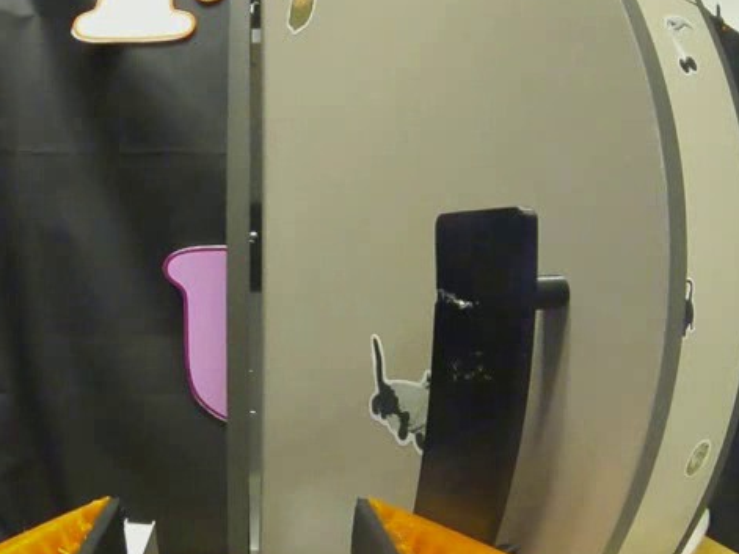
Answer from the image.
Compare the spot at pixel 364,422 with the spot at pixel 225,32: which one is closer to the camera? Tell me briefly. The spot at pixel 364,422, it seems.
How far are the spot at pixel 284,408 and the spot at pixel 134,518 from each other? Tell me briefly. 22.5 inches
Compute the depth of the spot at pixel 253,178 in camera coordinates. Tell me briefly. Around 12.2 inches.
